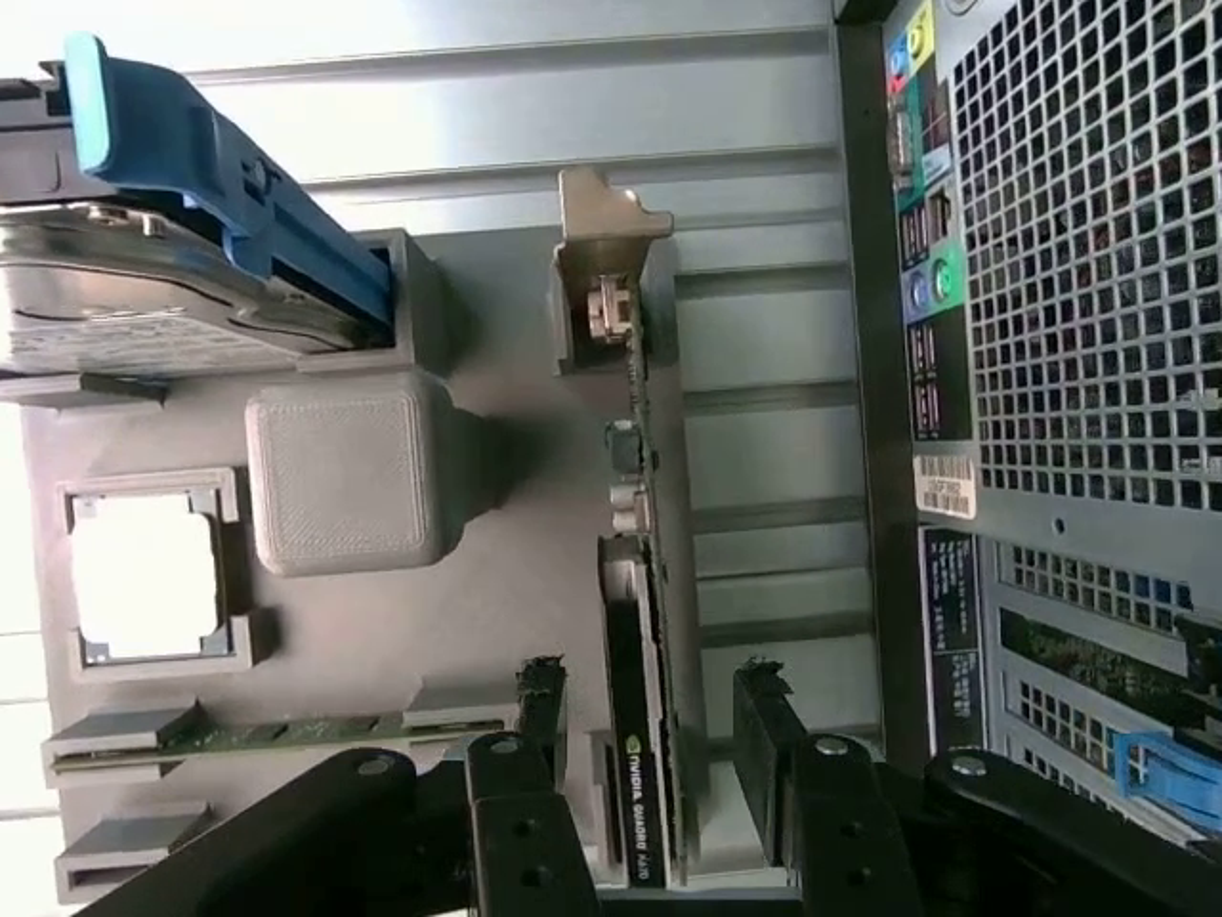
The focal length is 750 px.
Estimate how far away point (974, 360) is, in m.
0.199
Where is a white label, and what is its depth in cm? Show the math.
Location: (944, 478)
Endpoints: (945, 455), (945, 514)
Apparent size = 514 - 455 = 59 px
Real size ≈ 1.8 cm
Depth = focal length · real size / apparent size = 750 · 1.8 / 59 = 22.9 cm
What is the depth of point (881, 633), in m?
0.244
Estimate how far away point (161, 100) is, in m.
0.096
